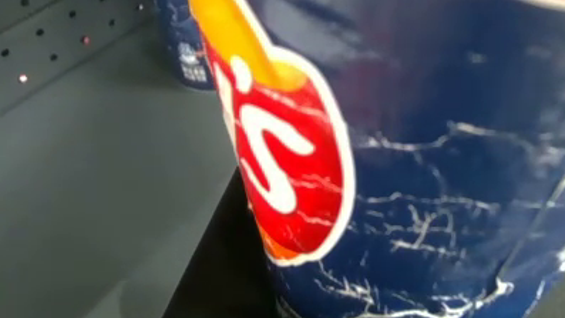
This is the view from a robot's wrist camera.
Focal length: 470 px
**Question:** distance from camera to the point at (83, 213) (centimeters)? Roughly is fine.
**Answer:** Approximately 30 centimeters.

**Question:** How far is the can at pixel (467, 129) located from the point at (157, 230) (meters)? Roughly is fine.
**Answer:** Approximately 0.28 meters.

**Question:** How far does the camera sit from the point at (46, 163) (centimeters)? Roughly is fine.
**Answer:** Approximately 32 centimeters.

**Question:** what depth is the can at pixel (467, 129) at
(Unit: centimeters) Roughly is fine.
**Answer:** Approximately 4 centimeters.

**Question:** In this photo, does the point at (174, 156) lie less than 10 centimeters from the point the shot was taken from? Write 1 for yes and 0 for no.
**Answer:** 0

